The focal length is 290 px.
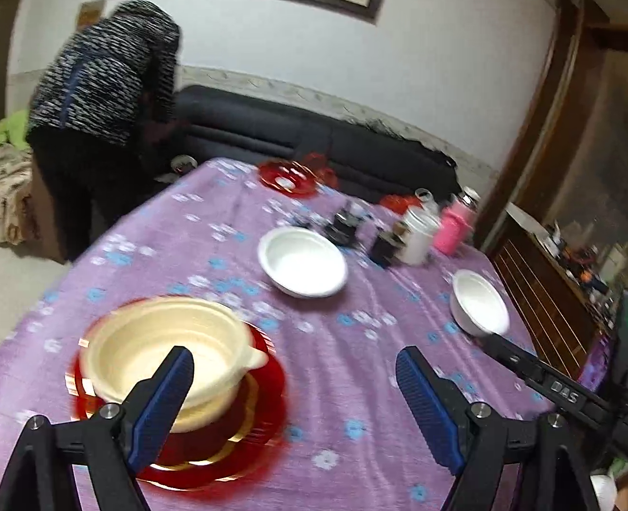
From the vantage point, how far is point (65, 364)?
0.207m

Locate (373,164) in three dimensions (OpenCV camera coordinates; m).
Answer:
(0.341, -0.512, 1.572)

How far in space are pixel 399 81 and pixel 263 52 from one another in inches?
33.08

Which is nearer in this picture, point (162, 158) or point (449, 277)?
point (449, 277)

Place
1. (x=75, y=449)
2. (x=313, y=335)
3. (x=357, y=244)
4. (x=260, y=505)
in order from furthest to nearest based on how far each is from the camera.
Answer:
(x=357, y=244), (x=313, y=335), (x=260, y=505), (x=75, y=449)

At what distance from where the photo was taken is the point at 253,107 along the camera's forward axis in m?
1.472

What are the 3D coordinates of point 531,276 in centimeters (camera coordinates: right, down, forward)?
(102.3, 8.4, 109.3)

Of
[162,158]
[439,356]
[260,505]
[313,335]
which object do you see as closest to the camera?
[260,505]

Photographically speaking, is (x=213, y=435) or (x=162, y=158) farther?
(x=162, y=158)

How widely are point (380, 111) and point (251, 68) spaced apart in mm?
838

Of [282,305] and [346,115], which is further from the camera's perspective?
[346,115]

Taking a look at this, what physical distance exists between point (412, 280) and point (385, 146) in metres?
1.220

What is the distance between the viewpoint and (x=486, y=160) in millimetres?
1723

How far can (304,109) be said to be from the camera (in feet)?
5.168

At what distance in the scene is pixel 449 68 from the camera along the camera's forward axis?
4.694ft

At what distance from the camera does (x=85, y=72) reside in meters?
0.468

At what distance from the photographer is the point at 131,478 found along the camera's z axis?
1.72 inches

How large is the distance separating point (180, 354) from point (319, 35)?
1.871m

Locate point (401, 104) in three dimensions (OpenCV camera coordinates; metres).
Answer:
(0.556, -0.944, 1.597)

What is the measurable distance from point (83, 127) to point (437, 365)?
97.0 centimetres

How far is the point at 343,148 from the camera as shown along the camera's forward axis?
1537 mm

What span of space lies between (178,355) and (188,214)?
458 millimetres

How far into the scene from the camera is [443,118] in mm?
1617
